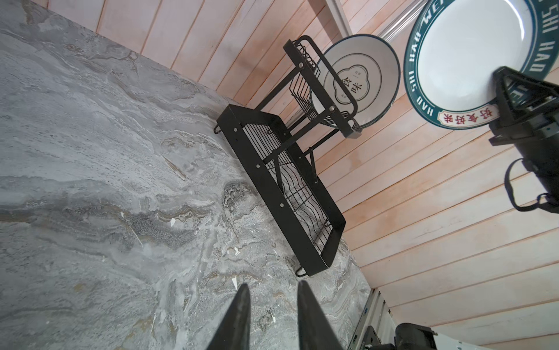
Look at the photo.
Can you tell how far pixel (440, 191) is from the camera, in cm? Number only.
65.1
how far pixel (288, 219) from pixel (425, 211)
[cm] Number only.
55.1
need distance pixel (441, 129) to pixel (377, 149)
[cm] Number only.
19.6
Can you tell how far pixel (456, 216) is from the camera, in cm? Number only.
62.9
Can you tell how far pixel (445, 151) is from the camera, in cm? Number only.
64.6
